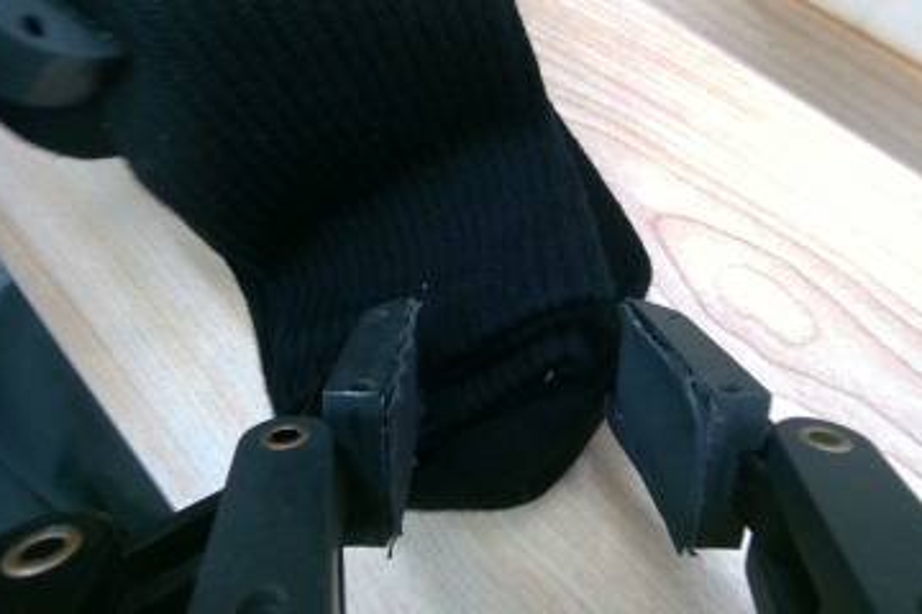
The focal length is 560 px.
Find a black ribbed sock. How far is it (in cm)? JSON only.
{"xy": [341, 131], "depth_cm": 10.9}
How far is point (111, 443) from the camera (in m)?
0.213
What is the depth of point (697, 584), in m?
0.113
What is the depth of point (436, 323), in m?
0.100
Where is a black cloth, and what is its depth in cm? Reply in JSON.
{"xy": [32, 456], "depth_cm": 21.3}
